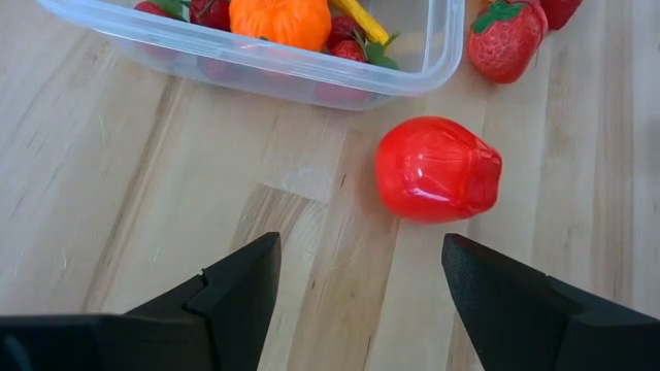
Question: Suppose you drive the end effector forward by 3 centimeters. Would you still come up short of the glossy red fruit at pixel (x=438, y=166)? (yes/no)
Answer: yes

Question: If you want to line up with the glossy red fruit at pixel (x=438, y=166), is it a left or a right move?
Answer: right

